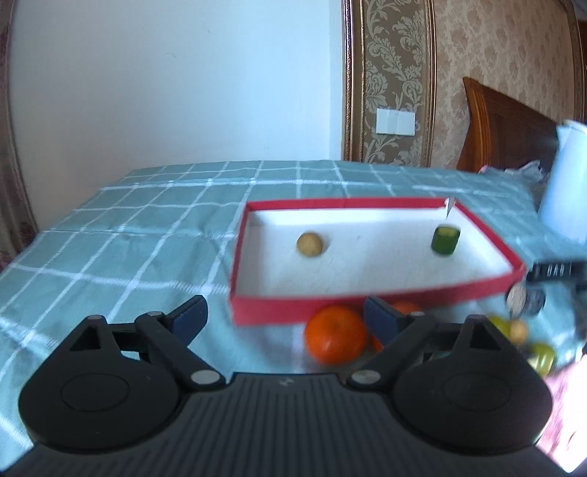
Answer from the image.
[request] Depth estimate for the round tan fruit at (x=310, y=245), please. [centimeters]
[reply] About 28.5 cm
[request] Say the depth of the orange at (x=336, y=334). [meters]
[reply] About 0.170 m
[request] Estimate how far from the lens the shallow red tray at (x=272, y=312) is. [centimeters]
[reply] About 20.4 cm
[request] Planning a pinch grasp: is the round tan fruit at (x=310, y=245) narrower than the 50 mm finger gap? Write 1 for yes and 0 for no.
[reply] 1
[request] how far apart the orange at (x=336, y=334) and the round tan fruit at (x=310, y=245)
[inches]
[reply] About 5.0 in
